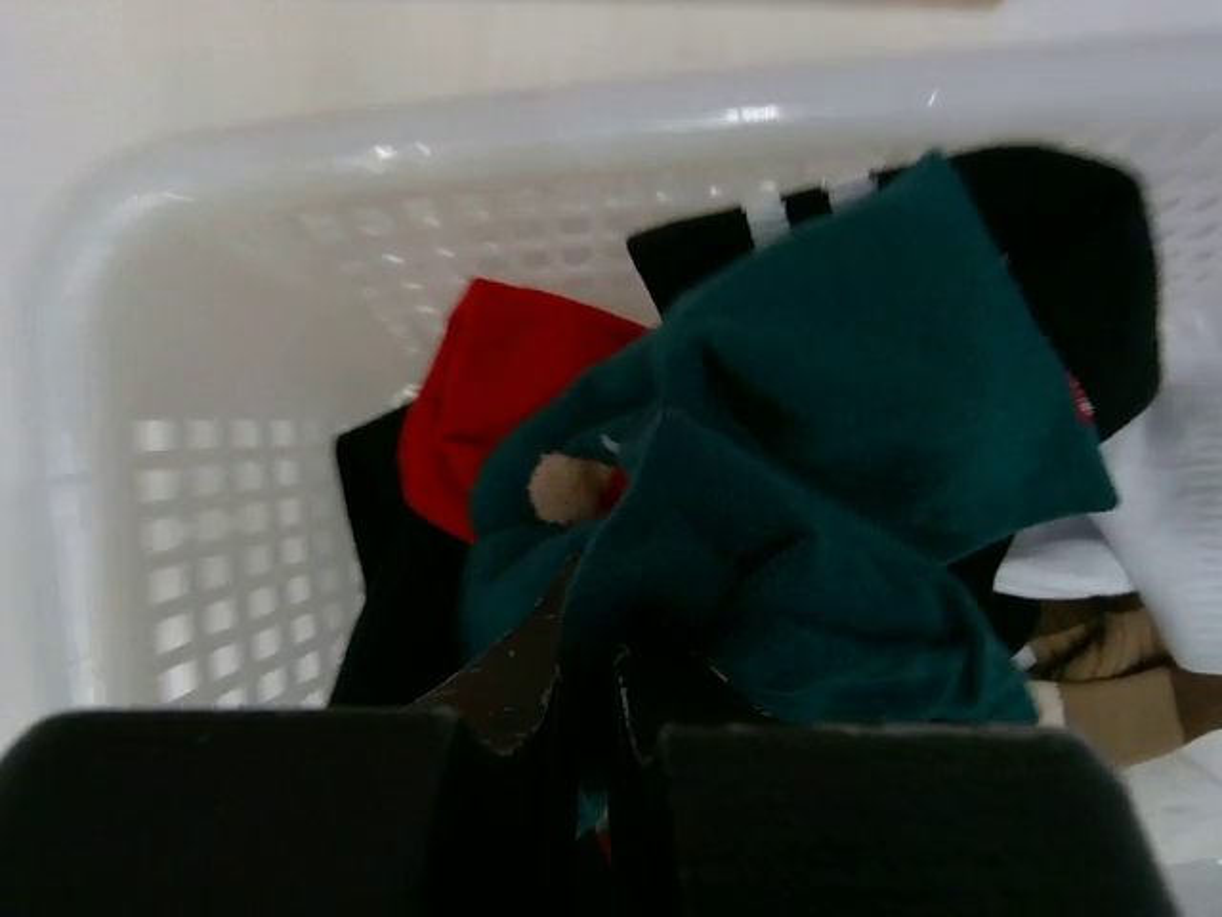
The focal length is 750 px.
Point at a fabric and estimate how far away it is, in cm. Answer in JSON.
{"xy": [516, 344], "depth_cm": 19.0}
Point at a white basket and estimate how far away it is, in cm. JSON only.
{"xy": [239, 295], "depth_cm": 16.6}
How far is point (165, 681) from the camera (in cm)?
15.6
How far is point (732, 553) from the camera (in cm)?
11.4
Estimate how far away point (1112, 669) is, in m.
0.211
